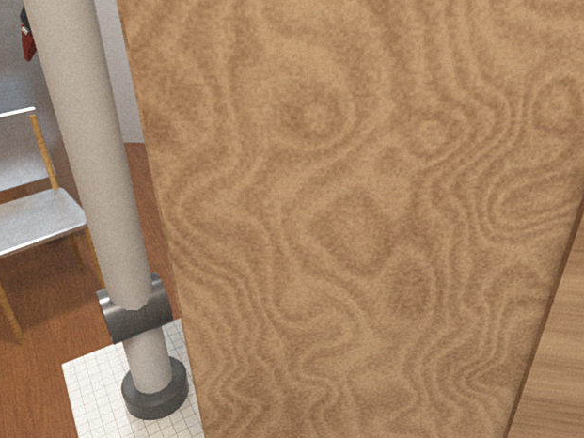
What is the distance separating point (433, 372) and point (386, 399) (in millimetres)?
46

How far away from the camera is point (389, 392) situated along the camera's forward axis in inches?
15.54

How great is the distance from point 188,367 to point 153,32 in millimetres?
583

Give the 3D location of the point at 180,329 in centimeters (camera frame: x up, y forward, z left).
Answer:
(-18.2, 79.2, 18.4)

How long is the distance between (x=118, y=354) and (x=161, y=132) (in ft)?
1.904

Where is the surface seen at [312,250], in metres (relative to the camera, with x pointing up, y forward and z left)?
(-0.021, 0.316, -0.014)

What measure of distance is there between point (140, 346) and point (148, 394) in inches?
3.47

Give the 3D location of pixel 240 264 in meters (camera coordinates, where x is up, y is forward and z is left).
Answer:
(-0.030, 0.320, 0.034)

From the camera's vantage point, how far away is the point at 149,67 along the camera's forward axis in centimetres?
25.0

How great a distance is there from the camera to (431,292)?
340 millimetres

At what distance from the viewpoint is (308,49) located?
249 millimetres

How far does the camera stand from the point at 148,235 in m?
2.750

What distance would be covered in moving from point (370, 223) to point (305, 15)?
13.1 cm

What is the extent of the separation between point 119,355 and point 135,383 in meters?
0.120

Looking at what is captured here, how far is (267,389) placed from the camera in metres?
0.386

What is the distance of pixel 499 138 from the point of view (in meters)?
0.279

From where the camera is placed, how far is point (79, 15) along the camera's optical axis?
374mm

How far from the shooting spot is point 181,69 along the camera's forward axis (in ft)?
0.824
